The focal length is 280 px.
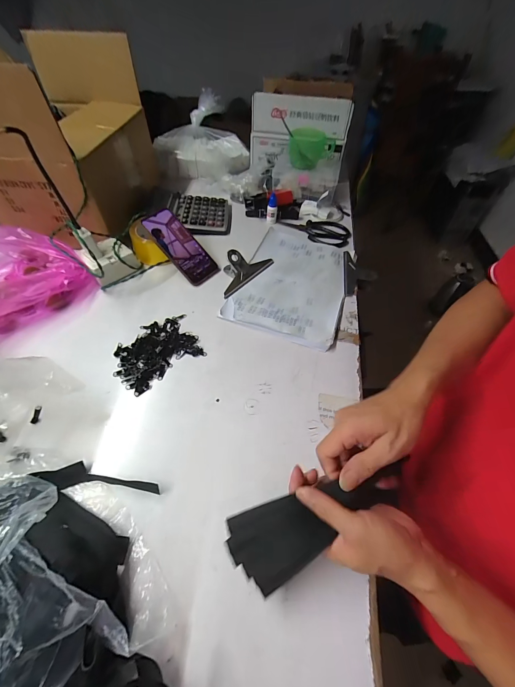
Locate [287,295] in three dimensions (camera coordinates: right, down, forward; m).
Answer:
(0.060, -0.095, 0.558)

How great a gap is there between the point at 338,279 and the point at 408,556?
47.3 centimetres

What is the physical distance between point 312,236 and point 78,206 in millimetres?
503

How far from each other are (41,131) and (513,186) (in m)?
2.454

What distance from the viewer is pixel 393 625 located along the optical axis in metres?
0.409

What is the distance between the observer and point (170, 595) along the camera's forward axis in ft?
0.951

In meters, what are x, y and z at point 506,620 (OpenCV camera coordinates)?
(0.215, 0.240, 0.246)

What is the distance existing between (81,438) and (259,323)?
0.317 metres

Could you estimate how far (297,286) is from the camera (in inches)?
22.85

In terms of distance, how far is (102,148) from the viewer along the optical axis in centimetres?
62.0

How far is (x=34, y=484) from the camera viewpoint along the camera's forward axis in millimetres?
299

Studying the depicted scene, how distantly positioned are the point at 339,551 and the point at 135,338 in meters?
0.420

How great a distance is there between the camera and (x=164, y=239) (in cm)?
56.7

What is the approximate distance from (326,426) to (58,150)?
61.5cm

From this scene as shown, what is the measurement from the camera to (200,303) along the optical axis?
553 mm

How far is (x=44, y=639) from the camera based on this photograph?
0.208 metres

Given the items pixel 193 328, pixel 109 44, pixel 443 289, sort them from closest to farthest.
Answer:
1. pixel 193 328
2. pixel 109 44
3. pixel 443 289

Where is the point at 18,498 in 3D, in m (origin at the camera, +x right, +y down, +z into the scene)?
(-0.244, 0.157, 0.289)

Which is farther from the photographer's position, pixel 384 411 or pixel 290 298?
pixel 290 298

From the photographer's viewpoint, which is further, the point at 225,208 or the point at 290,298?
the point at 225,208

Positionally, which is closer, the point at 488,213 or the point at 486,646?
the point at 486,646

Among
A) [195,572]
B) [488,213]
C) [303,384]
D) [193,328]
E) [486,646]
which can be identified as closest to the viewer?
[486,646]

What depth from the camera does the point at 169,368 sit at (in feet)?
1.496
